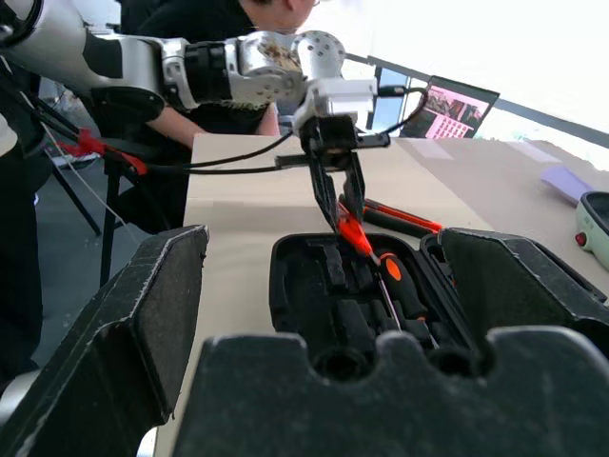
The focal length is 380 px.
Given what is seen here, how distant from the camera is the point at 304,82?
1.192ft

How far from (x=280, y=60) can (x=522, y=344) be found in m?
0.359

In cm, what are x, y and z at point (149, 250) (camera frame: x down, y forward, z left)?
(0.5, 7.3, 3.0)

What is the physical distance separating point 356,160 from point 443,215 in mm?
197

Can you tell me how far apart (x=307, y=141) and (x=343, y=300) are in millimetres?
148

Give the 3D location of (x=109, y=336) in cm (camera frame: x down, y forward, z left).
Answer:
(1.7, 5.5, 2.9)

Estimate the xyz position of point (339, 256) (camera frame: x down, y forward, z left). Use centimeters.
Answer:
(3.0, 35.4, -3.4)

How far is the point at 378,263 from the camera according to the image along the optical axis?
0.352 meters

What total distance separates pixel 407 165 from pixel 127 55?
1.497ft

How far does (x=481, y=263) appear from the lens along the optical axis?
0.271 ft

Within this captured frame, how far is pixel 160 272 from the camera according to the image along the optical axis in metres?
0.067

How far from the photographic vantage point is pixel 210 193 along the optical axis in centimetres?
48.5

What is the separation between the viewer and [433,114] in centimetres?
112.8

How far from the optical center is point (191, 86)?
36.7 cm

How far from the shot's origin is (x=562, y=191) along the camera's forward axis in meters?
0.554

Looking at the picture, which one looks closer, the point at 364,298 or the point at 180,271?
the point at 180,271

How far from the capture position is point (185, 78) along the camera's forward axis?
36.0 centimetres

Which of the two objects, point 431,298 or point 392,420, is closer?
point 392,420

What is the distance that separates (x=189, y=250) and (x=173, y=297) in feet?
0.054

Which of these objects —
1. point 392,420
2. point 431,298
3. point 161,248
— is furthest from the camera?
point 431,298

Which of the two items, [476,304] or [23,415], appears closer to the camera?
[23,415]

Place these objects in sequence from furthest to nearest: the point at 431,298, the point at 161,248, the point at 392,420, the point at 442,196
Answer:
the point at 442,196
the point at 431,298
the point at 161,248
the point at 392,420
